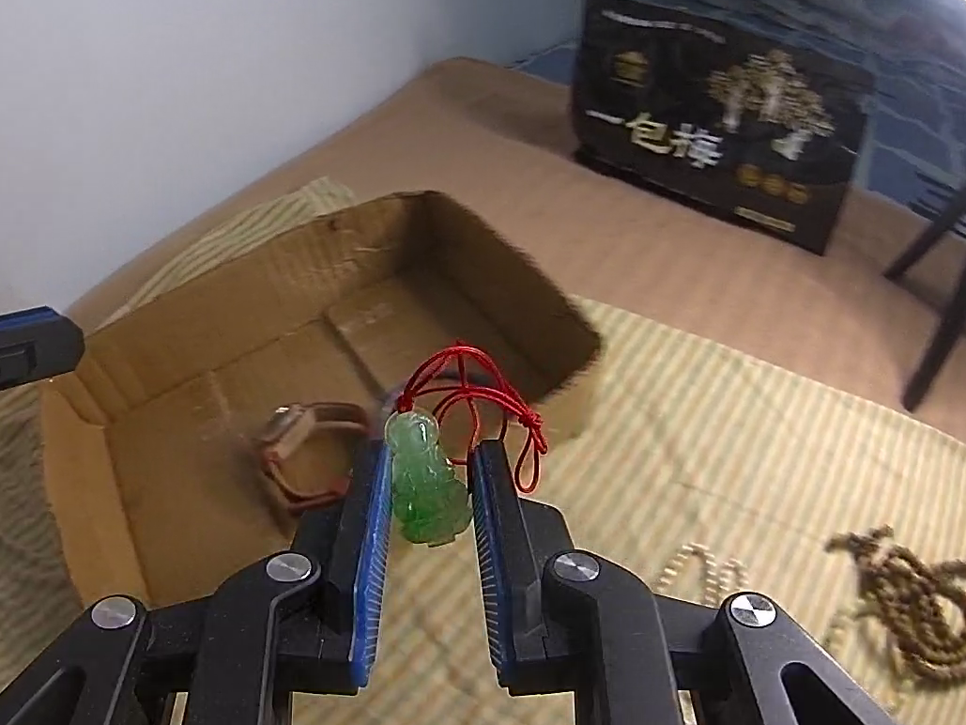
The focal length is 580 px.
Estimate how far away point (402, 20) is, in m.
0.552
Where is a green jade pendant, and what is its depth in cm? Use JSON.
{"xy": [430, 499], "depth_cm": 11.8}
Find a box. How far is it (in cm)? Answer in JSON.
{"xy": [336, 308], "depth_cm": 35.3}
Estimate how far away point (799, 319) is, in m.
0.325
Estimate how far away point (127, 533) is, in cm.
25.4
